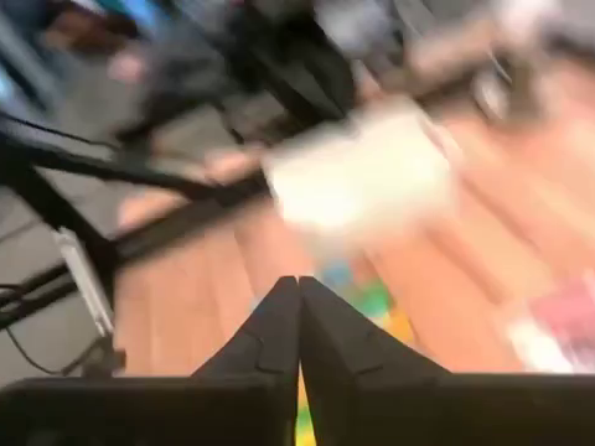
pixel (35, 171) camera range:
46 cm.
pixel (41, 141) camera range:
45 cm.
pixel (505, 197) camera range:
45 cm.
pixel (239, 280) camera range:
49 cm.
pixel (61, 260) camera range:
65 cm.
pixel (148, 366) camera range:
45 cm.
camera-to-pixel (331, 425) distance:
7 cm.
